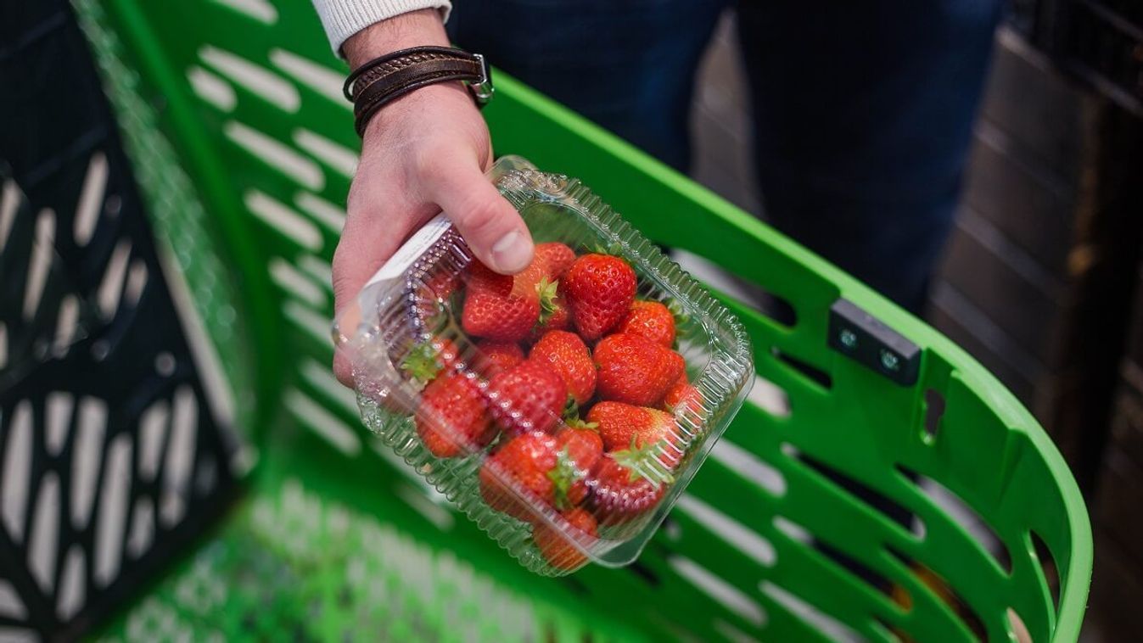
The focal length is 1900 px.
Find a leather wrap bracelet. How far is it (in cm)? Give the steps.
Pixel: (412, 78)
Edge pixels: (343, 92), (487, 63)
Size in pixels = sqrt((487 - 343)^2 + (92 - 63)^2) = 147 px
Actual size: about 6.8 cm
Depth = focal length * actual size / size in pixels = 1900 * 6.8 / 147 = 87.9 cm
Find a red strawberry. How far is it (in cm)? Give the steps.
Pixel: (536, 473)
Edge pixels: (480, 490), (599, 455)
Size in pixels = sqrt((599 - 480)^2 + (490 - 455)^2) = 124 px
Actual size: about 5.3 cm
Depth = focal length * actual size / size in pixels = 1900 * 5.3 / 124 = 81.2 cm
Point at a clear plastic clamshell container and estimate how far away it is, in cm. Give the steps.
Pixel: (546, 376)
Edge pixels: (372, 280), (701, 458)
Size in pixels = sqrt((701 - 372)^2 + (458 - 280)^2) = 374 px
Actual size: about 16.5 cm
Depth = focal length * actual size / size in pixels = 1900 * 16.5 / 374 = 83.8 cm
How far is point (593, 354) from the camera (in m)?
0.85
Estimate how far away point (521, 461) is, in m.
0.81
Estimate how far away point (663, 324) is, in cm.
87.1
